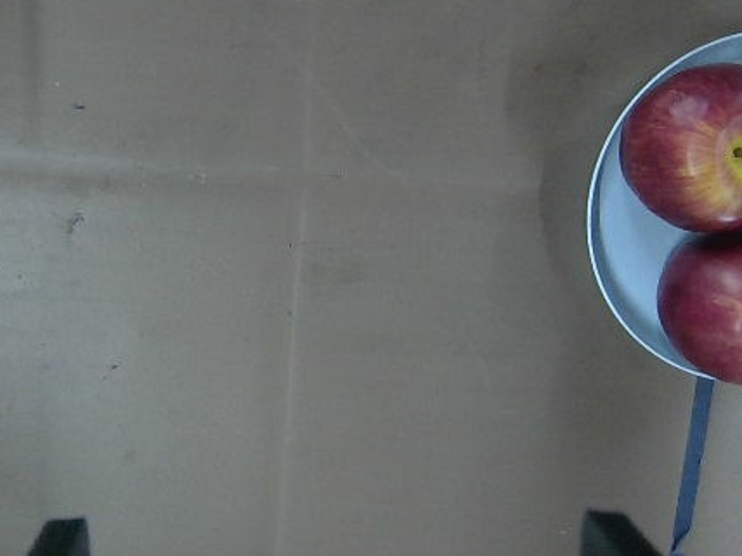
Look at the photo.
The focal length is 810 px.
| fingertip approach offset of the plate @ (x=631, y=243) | 0.268 meters |
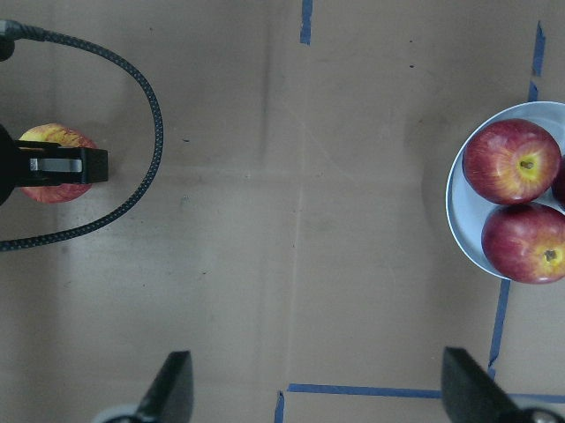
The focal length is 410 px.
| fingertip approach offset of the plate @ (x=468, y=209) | 0.266 meters |
